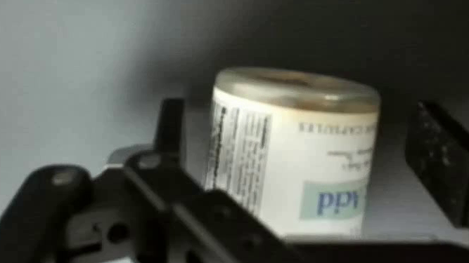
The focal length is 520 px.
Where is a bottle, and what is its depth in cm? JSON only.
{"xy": [295, 163], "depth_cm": 13.5}
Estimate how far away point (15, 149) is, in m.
0.198
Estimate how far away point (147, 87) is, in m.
0.190
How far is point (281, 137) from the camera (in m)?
0.135
